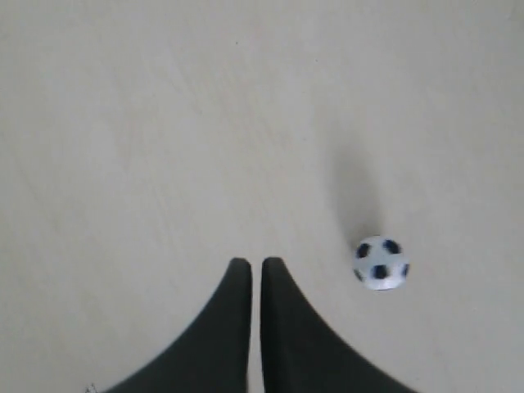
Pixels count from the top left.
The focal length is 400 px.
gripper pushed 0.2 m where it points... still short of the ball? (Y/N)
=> N
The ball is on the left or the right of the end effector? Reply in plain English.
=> The side of the gripper that the ball is on is the right.
